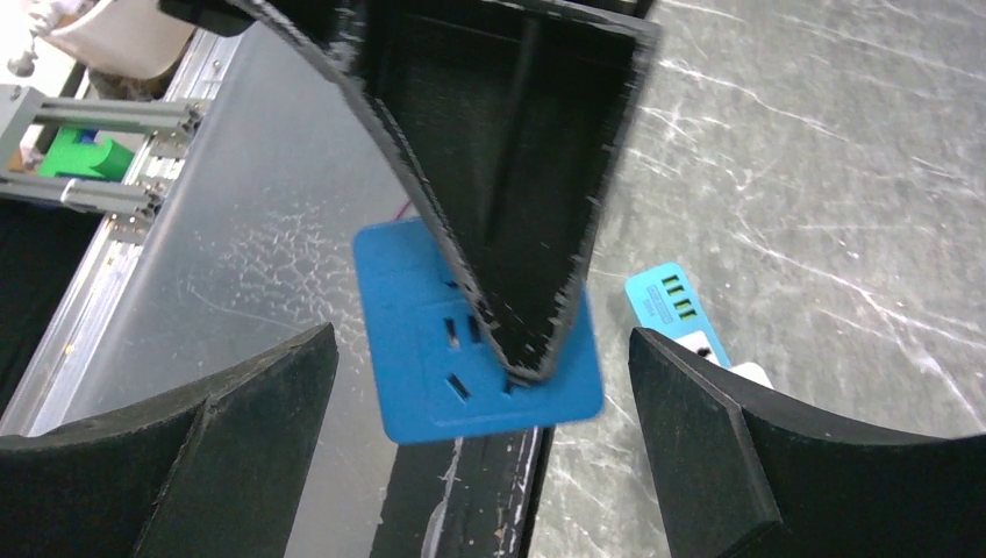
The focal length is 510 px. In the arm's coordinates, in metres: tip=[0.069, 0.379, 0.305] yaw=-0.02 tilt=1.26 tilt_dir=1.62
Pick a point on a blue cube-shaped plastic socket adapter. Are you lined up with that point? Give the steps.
Blue cube-shaped plastic socket adapter: at (450, 398)
Where the gripper would land if lowered straight down: (482, 339)
Offset right in the image ≈ -0.005 m
Offset up in the image ≈ -0.019 m
Image right, in the arm's axes = (cos(yaw), sin(yaw)) = (cos(-0.02), sin(-0.02)) = (1.000, -0.020)
Image up, in the arm's axes = (-sin(yaw), cos(yaw)) = (0.020, 1.000)
Move = offset right × image right + offset up × image up = -0.005 × (1.000, -0.020) + (-0.019) × (0.020, 1.000) = (-0.005, -0.019) m
Goal = tip + move = (0.069, 0.379) + (-0.005, -0.019) = (0.064, 0.360) m
Distance to move = √((-0.005)² + (-0.019)²) = 0.01965 m
Lined up (within 0.02 m)? 0.01965 < 0.02, so yes
